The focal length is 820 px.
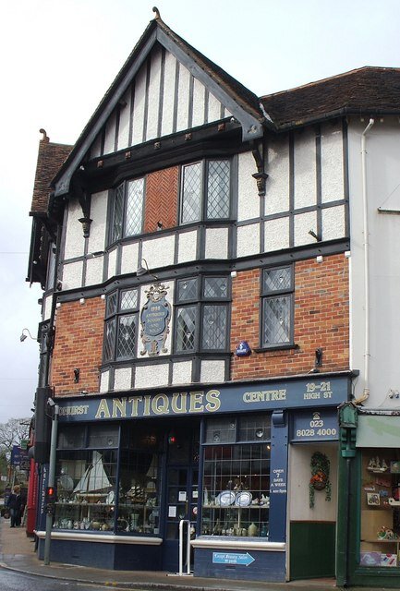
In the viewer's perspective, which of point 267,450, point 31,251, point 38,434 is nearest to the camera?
point 267,450

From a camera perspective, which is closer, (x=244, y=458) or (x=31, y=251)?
(x=244, y=458)

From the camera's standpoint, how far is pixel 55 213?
70.3 ft

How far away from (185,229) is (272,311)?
9.43ft

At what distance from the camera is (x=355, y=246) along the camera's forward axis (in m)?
15.8

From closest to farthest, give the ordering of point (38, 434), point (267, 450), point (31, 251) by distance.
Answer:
point (267, 450), point (38, 434), point (31, 251)

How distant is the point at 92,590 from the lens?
13.8m

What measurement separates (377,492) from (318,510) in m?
1.51

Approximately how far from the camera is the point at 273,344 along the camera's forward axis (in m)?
16.5

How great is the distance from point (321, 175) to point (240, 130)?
2.13m

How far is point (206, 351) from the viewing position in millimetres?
17156

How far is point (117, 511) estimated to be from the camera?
18.0 meters

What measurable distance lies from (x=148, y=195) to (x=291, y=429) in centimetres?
659

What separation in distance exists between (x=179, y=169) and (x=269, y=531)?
8161mm

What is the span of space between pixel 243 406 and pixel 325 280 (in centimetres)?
303

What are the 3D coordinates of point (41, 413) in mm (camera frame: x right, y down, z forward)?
(-3756, 2784, 19312)

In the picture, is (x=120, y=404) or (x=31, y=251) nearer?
(x=120, y=404)

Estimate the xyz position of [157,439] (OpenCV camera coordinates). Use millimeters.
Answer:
(-994, 3360, 19109)

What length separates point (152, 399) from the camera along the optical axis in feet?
58.4

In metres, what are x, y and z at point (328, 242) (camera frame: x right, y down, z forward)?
(2.53, -1.05, 16.08)

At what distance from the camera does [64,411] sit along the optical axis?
19562mm

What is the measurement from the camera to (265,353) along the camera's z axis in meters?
16.5

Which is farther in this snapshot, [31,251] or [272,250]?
[31,251]
